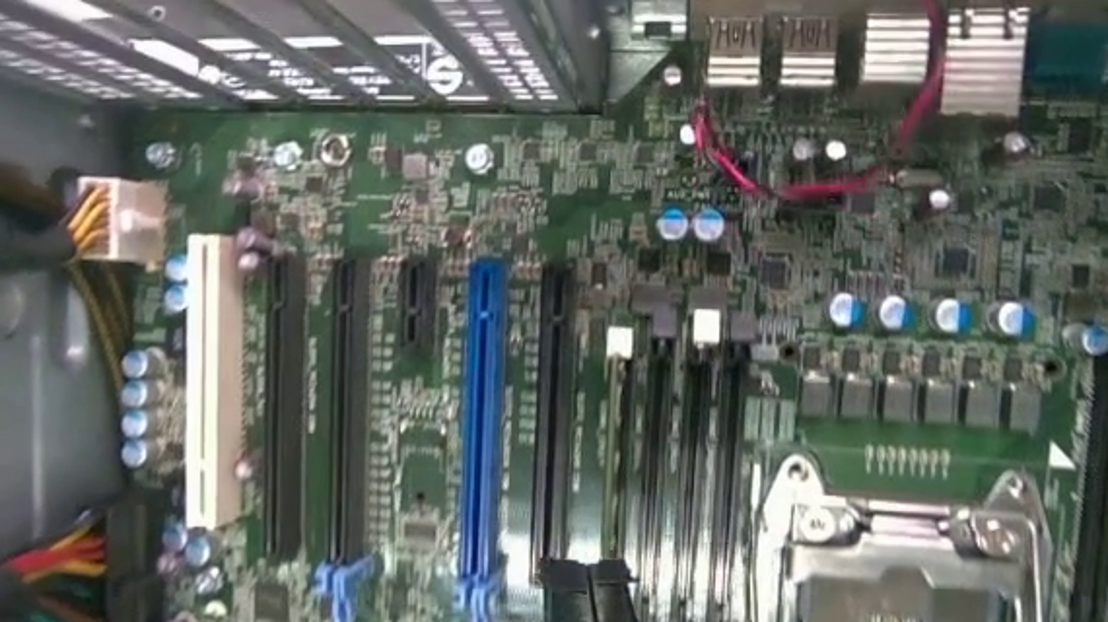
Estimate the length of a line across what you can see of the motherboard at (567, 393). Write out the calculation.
Actual size: about 27.1 cm
Edges: (137, 388), (1092, 401)
Size in pixels = sqrt((1092 - 137)^2 + (401 - 388)^2) = 955 px
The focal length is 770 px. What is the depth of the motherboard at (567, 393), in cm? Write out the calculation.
Depth = focal length * actual size / size in pixels = 770 * 27.1 / 955 = 21.9 cm
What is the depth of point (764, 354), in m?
0.211
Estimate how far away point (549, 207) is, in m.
0.218
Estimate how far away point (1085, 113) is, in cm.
19.5
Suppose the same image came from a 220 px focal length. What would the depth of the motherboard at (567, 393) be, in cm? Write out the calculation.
Depth = focal length * actual size / size in pixels = 220 * 27.1 / 955 = 6.2 cm
